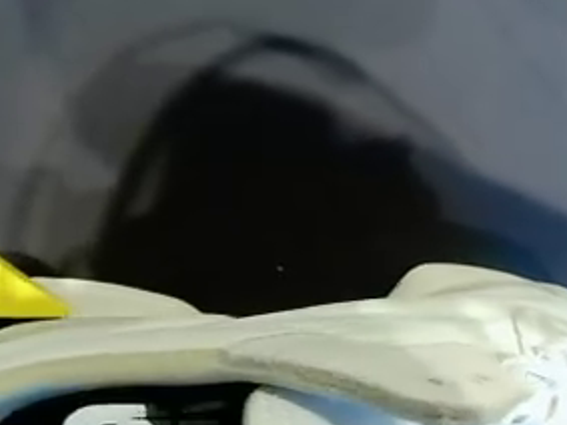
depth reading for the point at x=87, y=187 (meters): 0.157
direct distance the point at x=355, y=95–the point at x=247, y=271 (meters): 0.095
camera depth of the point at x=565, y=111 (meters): 0.239
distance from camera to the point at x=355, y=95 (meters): 0.194
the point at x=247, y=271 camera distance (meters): 0.168
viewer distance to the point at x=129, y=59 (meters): 0.169
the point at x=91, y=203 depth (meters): 0.157
